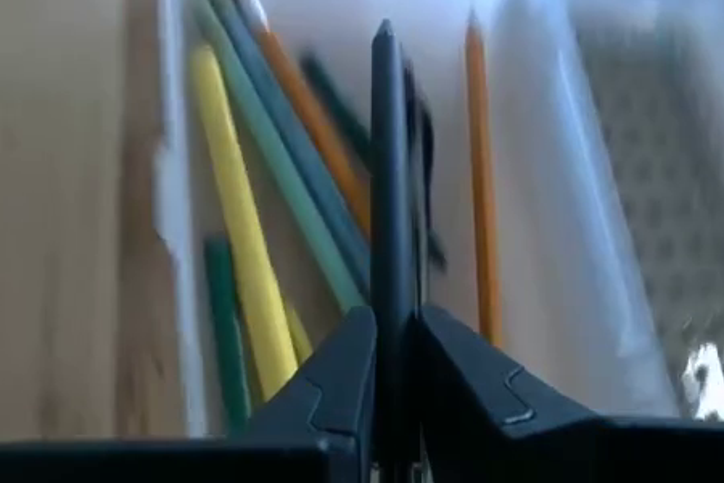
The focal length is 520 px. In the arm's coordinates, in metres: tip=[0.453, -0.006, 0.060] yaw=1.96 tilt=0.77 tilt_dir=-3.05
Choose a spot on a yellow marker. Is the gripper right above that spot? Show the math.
Yellow marker: pixel (255, 274)
Spot straight below the gripper: (322, 360)
Offset right in the image ≈ -0.024 m
Offset up in the image ≈ 0.023 m
Image right, in the arm's axes = (cos(yaw), sin(yaw)) = (cos(1.96), sin(1.96)) = (-0.379, 0.925)
Image up, in the arm's axes = (-sin(yaw), cos(yaw)) = (-0.925, -0.379)
Move = offset right × image right + offset up × image up = -0.024 × (-0.379, 0.925) + 0.023 × (-0.925, -0.379) = (-0.012, -0.031) m
New position = tip + move = (0.453, -0.006) + (-0.012, -0.031) = (0.441, -0.037) m
Length of the move = √((-0.012)² + (-0.031)²) = 0.033 m
Lined up (within 0.02 m)? 0.033 ≥ 0.02, so no
